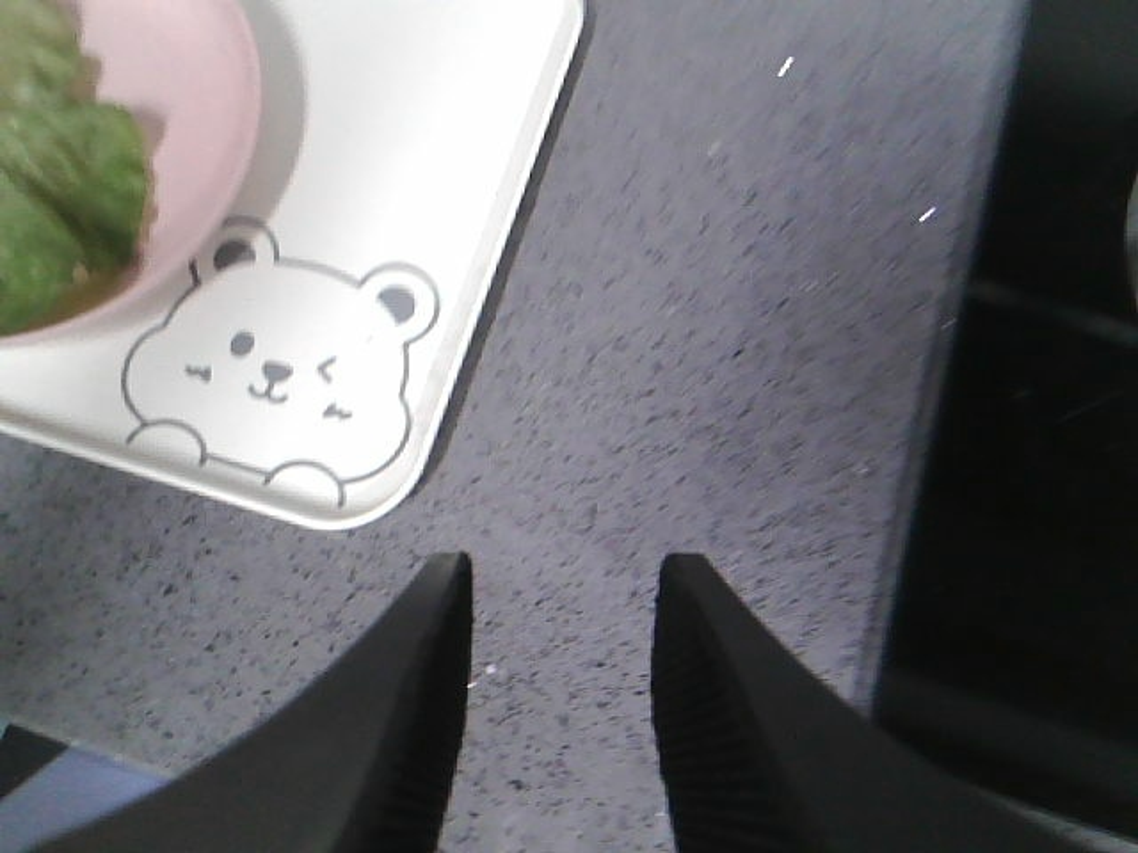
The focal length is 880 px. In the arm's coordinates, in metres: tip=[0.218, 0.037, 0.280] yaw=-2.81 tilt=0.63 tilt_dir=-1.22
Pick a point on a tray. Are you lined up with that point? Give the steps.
Tray: pixel (278, 381)
Spot straight below the gripper: (564, 628)
Gap right in the picture ≈ -0.114 m
Gap up in the picture ≈ 0.092 m
Picture right, in the arm's axes = (cos(yaw), sin(yaw)) = (cos(-2.81), sin(-2.81)) = (-0.946, -0.326)
Picture up, in the arm's axes = (-sin(yaw), cos(yaw)) = (0.326, -0.946)
Move = gap right × picture right + gap up × picture up = -0.114 × (-0.946, -0.326) + 0.092 × (0.326, -0.946) = (0.138, -0.050) m
New position = tip + move = (0.218, 0.037) + (0.138, -0.050) = (0.356, -0.013) m
Distance to move = √(0.138² + (-0.050)²) = 0.147 m
Lined up (within 0.02 m)? 0.147 ≥ 0.02, so no
